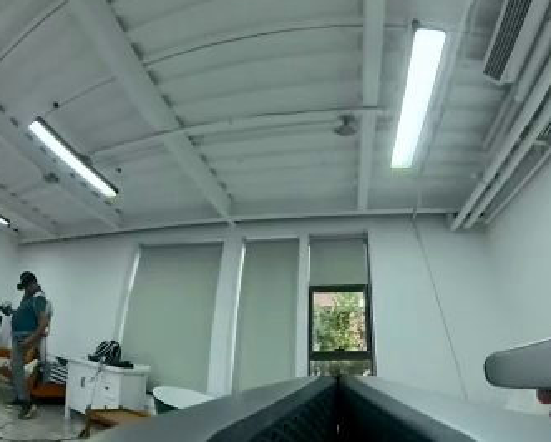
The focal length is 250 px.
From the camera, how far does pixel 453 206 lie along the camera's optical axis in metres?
2.80

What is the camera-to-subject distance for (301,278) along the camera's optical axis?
3.30 m

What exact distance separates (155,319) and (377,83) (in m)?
3.94

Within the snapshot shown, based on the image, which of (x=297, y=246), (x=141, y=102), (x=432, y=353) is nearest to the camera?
(x=141, y=102)

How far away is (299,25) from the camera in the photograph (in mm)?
1598

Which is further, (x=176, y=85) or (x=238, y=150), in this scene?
(x=238, y=150)

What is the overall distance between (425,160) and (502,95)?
99.1 cm

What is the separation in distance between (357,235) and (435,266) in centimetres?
118.5

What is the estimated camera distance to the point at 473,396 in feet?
6.26

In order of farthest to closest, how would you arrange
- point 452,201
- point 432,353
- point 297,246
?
point 297,246 → point 452,201 → point 432,353

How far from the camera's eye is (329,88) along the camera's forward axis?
196.9 centimetres

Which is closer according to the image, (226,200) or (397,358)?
(397,358)

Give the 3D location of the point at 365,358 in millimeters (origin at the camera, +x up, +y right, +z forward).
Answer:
(-1715, 1075, 2687)

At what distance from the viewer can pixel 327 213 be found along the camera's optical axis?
3319 millimetres

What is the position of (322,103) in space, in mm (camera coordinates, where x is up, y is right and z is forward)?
(1030, 375, 2102)

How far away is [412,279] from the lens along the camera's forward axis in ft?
9.34

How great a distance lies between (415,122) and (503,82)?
2.659 ft

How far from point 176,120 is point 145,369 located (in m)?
3.05

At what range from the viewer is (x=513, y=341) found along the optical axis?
6.473 feet

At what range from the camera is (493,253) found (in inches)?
104.06

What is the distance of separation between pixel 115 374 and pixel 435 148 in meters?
4.44

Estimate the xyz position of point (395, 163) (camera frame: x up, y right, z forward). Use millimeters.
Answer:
(550, 1064, 2093)

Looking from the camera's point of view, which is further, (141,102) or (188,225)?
(188,225)
